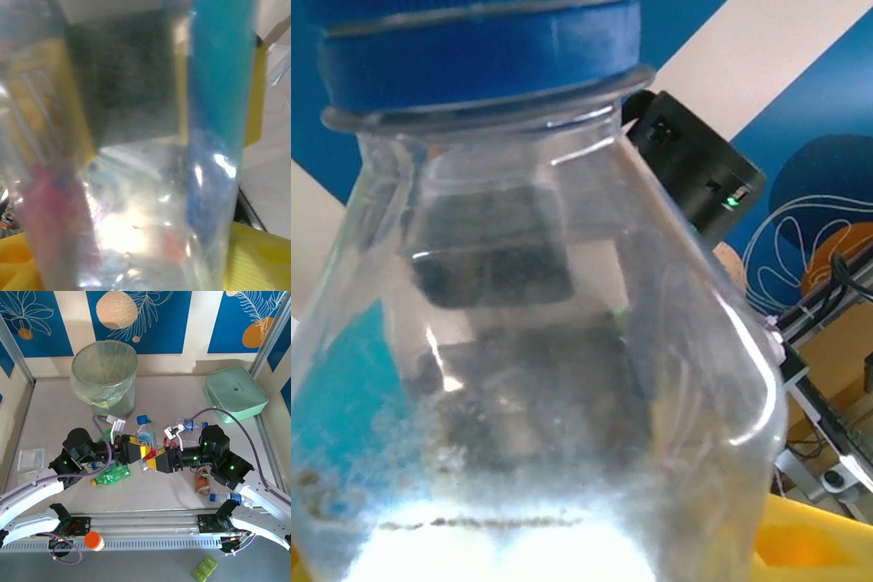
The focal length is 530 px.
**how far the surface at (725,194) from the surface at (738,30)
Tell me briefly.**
approx 51.6 centimeters

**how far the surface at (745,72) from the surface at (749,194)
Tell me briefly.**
approx 50.2 centimeters

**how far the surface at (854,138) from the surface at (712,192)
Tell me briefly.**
approx 57.9 centimeters

